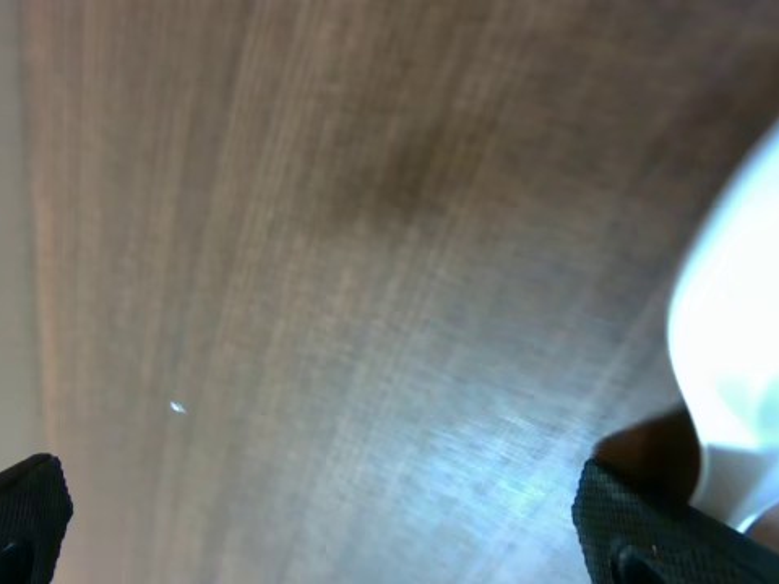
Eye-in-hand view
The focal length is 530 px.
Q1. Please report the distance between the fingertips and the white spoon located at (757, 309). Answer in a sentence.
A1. The gap between the jaw tips and the white spoon located at (757, 309) is about 7.2 cm.

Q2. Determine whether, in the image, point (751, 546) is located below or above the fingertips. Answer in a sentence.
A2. In the image, point (751, 546) is below the fingertips.

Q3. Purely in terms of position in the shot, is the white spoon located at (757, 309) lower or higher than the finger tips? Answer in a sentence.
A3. The white spoon located at (757, 309) is higher in the shot.

